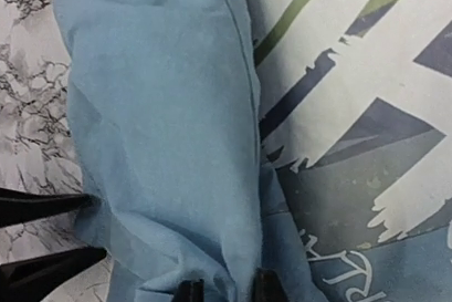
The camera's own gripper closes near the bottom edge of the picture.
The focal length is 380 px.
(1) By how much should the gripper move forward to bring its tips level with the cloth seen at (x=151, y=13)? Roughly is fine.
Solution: 8 cm
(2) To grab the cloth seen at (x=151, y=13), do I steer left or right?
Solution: Left
